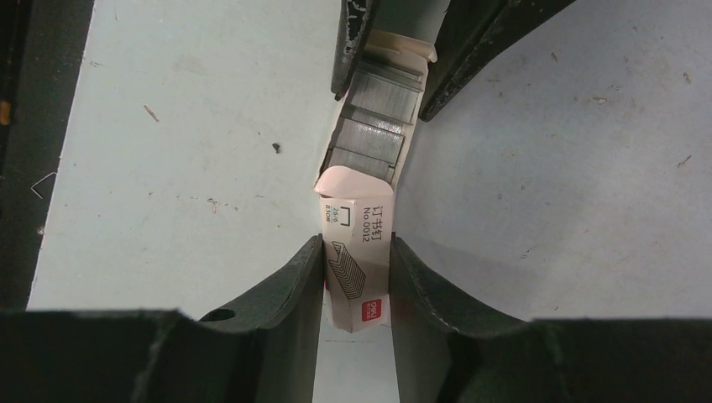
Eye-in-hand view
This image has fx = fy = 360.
the staples located at column 378, row 117 distance from viewpoint ... 5.1 in.
which farther the white printed sleeve located at column 356, row 243 vs the spot at pixel column 554, row 291 ... The spot at pixel column 554, row 291.
nearer the camera, the spot at pixel column 455, row 64 or the spot at pixel column 420, row 195 ... The spot at pixel column 455, row 64.
3D dist the staples located at column 378, row 117 to the white printed sleeve located at column 356, row 243 ... 1.8 in.
the spot at pixel column 459, row 117 camera depth ... 5.7 in.
the spot at pixel column 639, row 91 camera distance ... 6.0 in.
estimated 3D distance, the spot at pixel column 420, row 195 to the spot at pixel column 455, row 64 ... 2.4 in.
the spot at pixel column 643, row 162 z distance from camera ... 6.4 in.
